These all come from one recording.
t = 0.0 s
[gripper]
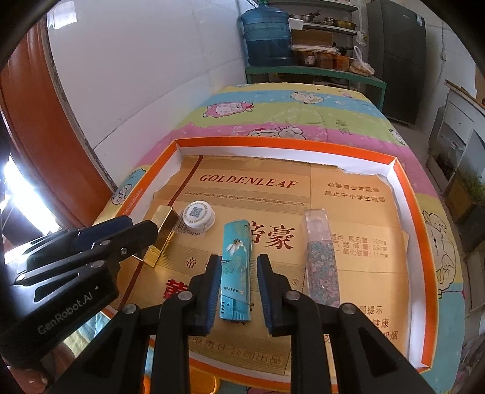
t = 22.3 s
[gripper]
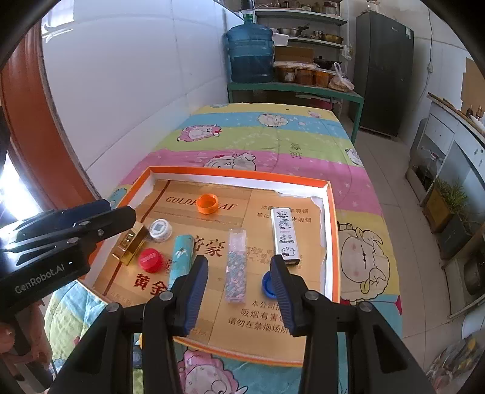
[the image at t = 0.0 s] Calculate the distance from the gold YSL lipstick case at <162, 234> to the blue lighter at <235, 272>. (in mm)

81 millimetres

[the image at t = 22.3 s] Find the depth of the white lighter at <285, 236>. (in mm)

206 millimetres

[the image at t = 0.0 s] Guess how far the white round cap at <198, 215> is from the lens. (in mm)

167 millimetres

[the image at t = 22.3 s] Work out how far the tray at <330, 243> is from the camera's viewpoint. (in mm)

195 millimetres

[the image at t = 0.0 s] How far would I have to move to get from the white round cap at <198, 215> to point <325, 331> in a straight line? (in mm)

138 millimetres

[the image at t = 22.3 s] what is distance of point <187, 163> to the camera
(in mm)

349 millimetres

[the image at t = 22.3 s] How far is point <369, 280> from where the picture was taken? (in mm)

172 millimetres

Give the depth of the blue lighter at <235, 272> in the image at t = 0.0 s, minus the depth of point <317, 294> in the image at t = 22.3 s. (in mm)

54 millimetres

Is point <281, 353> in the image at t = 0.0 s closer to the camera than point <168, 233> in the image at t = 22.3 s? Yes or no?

Yes

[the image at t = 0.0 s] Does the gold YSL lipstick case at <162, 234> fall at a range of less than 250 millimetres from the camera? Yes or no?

Yes

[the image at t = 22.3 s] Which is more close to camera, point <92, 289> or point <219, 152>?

Point <92, 289>

